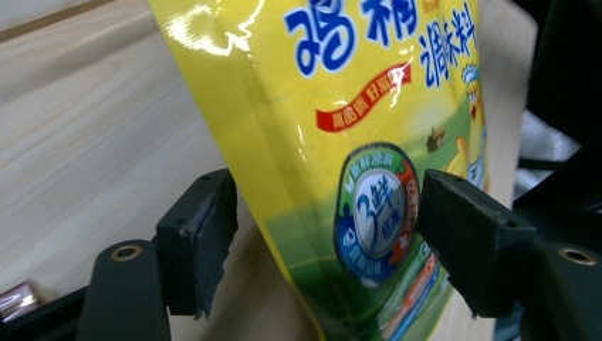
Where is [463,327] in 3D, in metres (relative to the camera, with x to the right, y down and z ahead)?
(0.082, 0.079, 0.154)

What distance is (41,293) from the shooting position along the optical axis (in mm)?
103

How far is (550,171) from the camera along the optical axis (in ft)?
4.11

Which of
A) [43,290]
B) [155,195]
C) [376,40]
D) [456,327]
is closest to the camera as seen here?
[376,40]

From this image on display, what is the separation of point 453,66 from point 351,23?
0.06 metres

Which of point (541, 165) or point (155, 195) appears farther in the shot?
point (541, 165)

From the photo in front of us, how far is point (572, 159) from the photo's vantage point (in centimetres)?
40.2

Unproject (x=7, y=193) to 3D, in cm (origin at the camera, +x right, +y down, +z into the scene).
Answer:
(-10.8, 0.9, 11.3)

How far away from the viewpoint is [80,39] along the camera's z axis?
0.15m

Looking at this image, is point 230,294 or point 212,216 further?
point 230,294

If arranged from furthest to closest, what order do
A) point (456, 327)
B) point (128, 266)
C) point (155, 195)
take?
point (456, 327) → point (155, 195) → point (128, 266)

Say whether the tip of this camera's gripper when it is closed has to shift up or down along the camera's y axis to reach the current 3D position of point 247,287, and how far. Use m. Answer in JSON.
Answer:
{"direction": "down", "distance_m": 0.041}

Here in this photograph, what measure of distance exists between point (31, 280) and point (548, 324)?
0.15 metres

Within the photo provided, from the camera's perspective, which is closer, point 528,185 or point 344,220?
point 344,220

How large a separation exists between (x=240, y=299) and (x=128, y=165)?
0.07m

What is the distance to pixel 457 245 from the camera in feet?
0.27

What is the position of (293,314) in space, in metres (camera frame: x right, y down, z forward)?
(-0.003, 0.061, 0.129)

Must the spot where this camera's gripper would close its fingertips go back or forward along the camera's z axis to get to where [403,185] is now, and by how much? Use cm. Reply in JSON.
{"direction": "back", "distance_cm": 2.2}

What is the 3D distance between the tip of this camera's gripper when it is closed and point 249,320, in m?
0.06

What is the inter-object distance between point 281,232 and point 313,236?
0.049 ft

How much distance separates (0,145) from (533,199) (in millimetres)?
554

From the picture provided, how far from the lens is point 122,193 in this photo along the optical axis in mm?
127

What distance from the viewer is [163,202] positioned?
13.1 centimetres

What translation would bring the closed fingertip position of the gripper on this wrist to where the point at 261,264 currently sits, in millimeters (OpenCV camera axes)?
(-27, 34, 21)

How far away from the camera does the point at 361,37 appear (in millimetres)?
77

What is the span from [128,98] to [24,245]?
74mm

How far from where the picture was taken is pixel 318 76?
0.232ft
